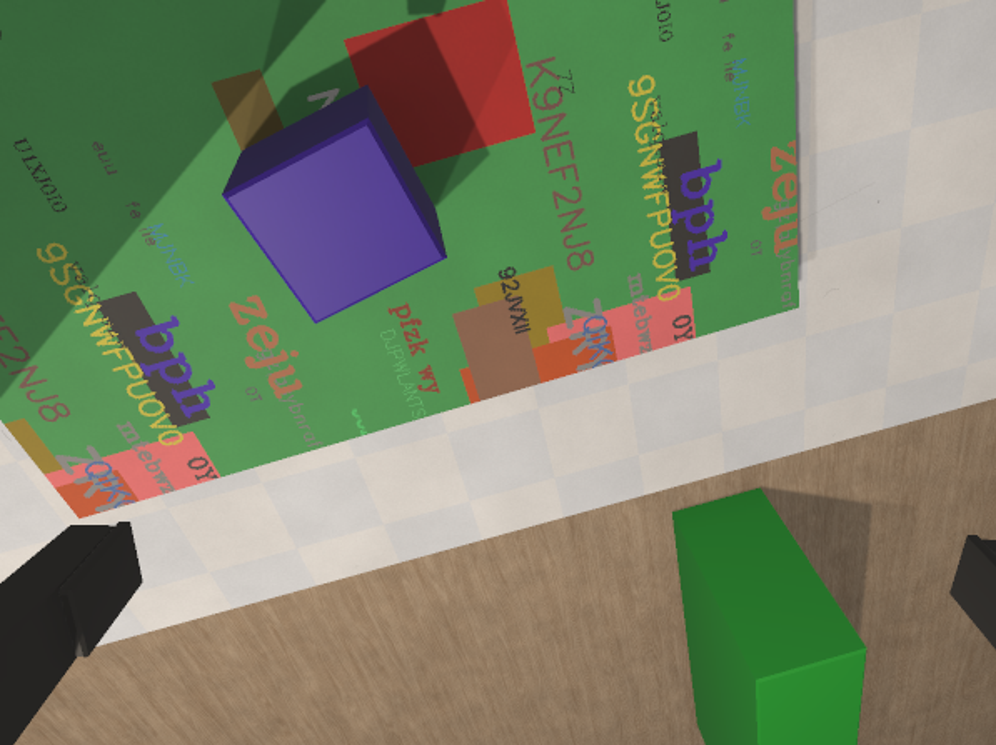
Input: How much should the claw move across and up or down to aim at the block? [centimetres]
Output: 4.4 to the left / 3.2 up
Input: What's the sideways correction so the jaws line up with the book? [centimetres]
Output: 0.5 to the left
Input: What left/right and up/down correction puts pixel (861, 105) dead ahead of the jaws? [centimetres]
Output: 9.7 to the right / 5.0 up
